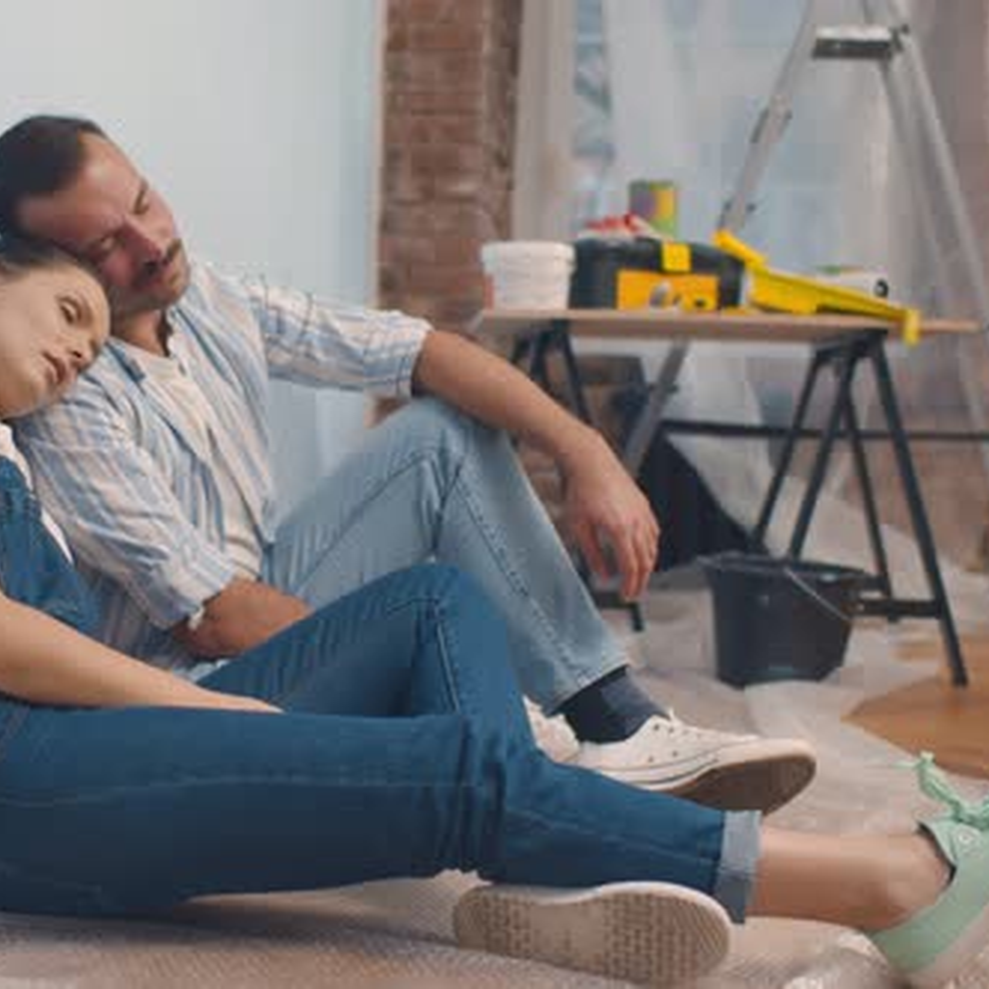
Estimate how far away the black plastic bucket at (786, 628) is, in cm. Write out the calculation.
Opposite edges: (706, 578), (870, 578)
Real size ≈ 25.4 cm
Size in pixels = 870 − 706 = 164 px
Focal length ≈ 1550 px
Depth = focal length × real size / size in pixels = 1550 × 25.4 / 164 = 240.1 cm
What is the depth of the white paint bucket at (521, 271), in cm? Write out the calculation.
Opposite edges: (480, 261), (574, 261)
Real size ≈ 15.9 cm
Size in pixels = 574 − 480 = 94 px
Depth = focal length × real size / size in pixels = 1550 × 15.9 / 94 = 262.2 cm
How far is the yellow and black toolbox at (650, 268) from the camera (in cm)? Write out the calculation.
Opposite edges: (571, 271), (742, 274)
Real size ≈ 29.3 cm
Size in pixels = √((742 − 571)² + (274 − 271)²) = 171 px
Depth = focal length × real size / size in pixels = 1550 × 29.3 / 171 = 265.6 cm
